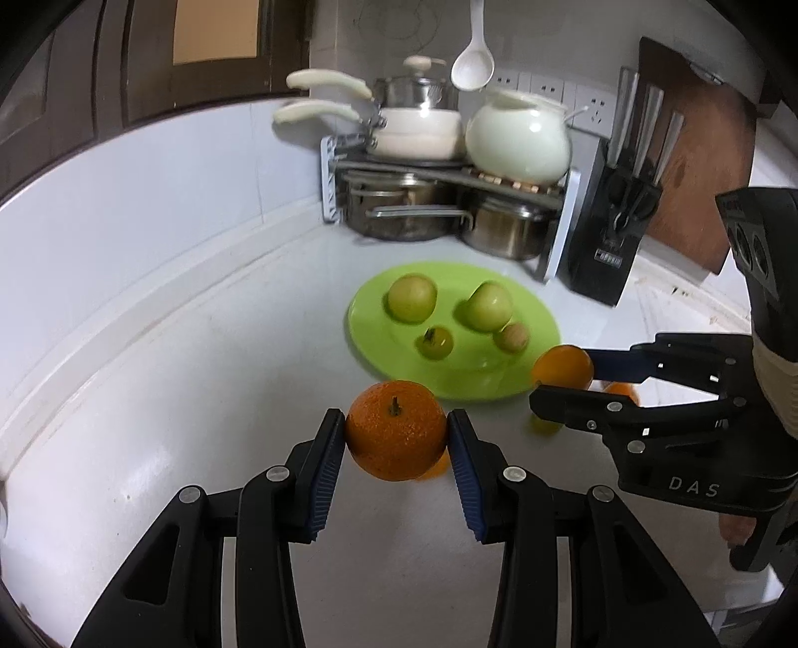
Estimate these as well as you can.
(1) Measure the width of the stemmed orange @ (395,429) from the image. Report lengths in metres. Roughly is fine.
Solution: Approximately 0.04 metres
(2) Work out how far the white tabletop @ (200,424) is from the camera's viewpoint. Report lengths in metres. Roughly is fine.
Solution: Approximately 0.21 metres
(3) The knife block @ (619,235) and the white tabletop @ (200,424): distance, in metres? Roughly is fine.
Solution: Approximately 0.52 metres
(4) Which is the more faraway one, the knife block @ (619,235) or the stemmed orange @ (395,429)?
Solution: The knife block
